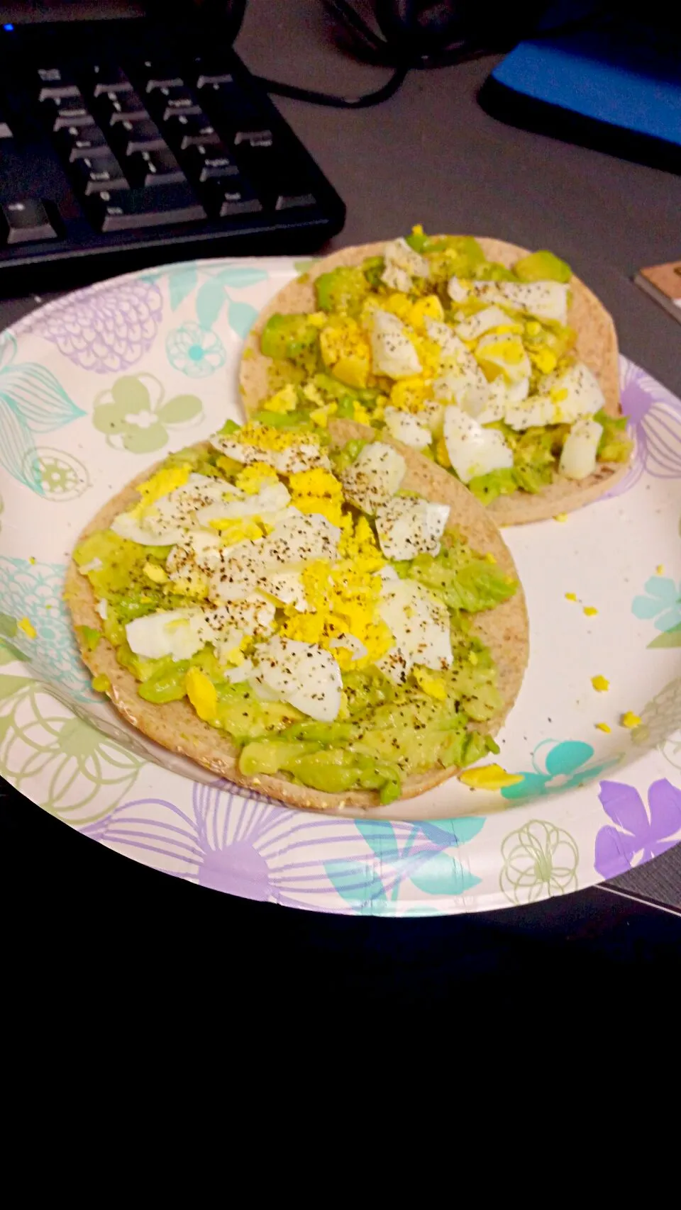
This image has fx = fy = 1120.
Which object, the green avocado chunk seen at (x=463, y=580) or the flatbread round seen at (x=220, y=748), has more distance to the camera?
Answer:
green avocado chunk
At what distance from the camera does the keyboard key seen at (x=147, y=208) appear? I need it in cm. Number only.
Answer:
35.6
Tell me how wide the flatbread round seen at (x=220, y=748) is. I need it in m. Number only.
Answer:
0.109
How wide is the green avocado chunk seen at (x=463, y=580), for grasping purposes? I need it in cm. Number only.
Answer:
1.6
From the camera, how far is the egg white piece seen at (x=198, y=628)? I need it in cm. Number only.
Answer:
28.9
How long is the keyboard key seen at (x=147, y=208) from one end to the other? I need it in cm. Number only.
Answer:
3.5
